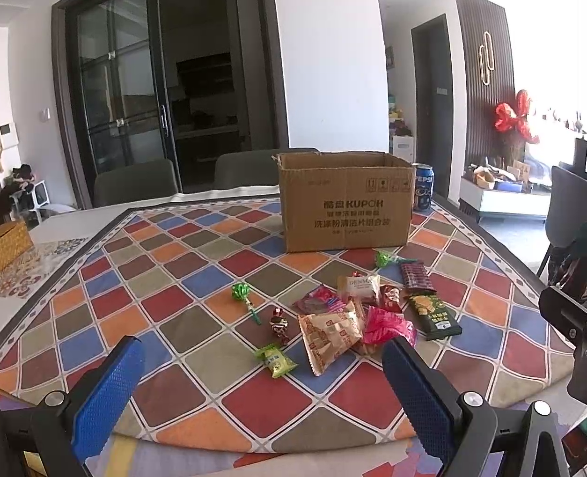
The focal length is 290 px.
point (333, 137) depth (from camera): 1.59 m
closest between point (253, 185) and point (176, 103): point (253, 185)
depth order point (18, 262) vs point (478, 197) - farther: point (478, 197)
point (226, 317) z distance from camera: 0.36 m
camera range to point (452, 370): 0.26 m
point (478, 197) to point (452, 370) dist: 2.44 m
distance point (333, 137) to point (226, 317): 1.44 m
